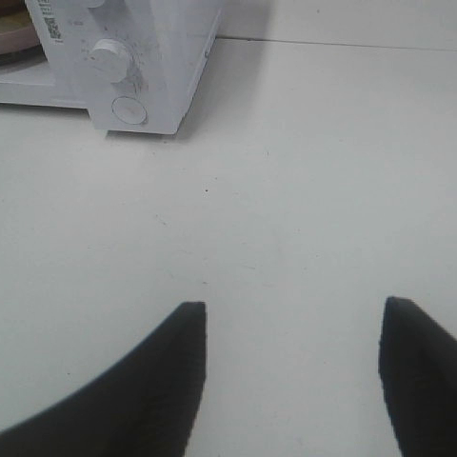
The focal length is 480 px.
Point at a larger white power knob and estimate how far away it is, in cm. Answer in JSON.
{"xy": [112, 61], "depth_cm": 44.3}
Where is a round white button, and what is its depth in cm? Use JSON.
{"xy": [129, 109], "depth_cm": 50.4}
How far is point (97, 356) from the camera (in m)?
0.38
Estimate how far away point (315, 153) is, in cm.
53.9
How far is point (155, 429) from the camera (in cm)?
7.8
